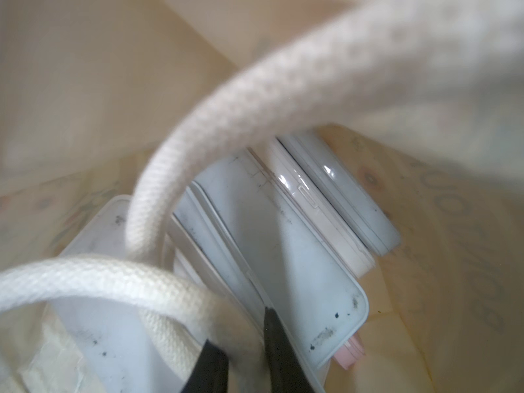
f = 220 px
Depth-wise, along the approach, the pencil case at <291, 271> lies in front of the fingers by 7 cm.
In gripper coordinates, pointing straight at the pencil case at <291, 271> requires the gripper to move down.
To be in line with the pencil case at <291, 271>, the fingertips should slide 4 cm right.
